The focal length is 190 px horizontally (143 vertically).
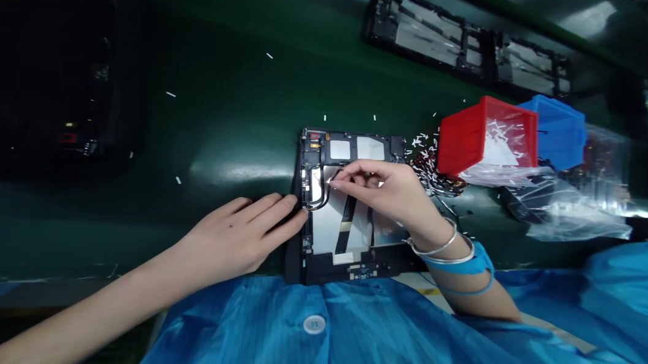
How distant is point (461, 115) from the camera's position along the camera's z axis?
275mm

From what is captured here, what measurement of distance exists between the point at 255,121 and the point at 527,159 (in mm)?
379

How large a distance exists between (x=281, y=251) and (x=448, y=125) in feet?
1.108

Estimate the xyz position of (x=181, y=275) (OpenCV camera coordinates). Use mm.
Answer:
(-112, 97, 150)

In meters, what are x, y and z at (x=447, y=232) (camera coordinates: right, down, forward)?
(0.115, 0.063, 0.190)

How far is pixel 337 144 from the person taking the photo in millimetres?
240

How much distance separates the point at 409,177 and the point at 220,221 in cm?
17.8

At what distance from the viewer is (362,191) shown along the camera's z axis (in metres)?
0.190

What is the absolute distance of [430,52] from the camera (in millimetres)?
307

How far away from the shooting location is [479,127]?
249mm

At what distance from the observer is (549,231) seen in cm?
33.4

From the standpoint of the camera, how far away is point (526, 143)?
0.280 metres

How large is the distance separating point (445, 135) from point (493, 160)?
0.258ft

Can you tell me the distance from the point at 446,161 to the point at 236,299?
0.349 meters

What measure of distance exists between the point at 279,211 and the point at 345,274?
143 mm

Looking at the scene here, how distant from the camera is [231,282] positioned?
231 millimetres

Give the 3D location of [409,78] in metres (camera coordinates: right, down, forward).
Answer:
(0.137, -0.223, 0.300)

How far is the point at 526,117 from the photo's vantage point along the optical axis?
283mm
